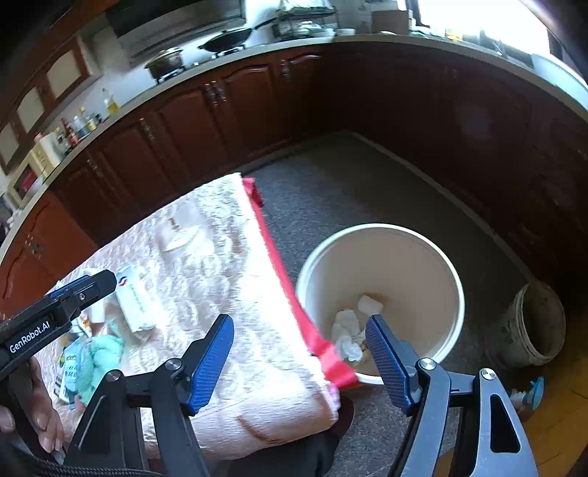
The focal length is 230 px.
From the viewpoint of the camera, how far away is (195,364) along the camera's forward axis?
0.071 metres

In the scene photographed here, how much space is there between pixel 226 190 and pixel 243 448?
0.382 m

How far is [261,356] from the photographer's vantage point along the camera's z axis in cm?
16.5

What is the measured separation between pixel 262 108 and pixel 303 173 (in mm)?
479

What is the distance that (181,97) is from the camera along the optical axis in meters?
0.841

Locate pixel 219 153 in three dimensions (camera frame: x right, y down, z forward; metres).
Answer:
(-0.461, -0.647, 1.202)

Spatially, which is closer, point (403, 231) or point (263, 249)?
point (263, 249)

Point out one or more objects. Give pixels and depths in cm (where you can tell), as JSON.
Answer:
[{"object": "white bucket", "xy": [415, 264], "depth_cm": 37.4}, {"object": "floor", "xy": [353, 187], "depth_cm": 112.2}, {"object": "dirty grey pail", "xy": [529, 327]}, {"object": "red underlayer", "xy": [309, 327], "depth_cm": 23.3}]

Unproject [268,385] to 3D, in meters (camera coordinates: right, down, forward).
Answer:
(-0.020, 0.090, 0.146)

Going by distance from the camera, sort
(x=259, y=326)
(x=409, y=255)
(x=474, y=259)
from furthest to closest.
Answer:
(x=474, y=259) > (x=409, y=255) > (x=259, y=326)

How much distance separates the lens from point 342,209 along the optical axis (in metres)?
1.051

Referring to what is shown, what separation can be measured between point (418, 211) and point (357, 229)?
2.501ft

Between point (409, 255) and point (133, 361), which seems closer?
point (133, 361)

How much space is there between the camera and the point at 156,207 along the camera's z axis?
1.230m

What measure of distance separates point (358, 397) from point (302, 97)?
1.536 meters

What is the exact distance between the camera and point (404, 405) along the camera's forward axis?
5.8 cm

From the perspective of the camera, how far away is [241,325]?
19.8 cm

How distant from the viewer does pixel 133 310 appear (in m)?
0.244
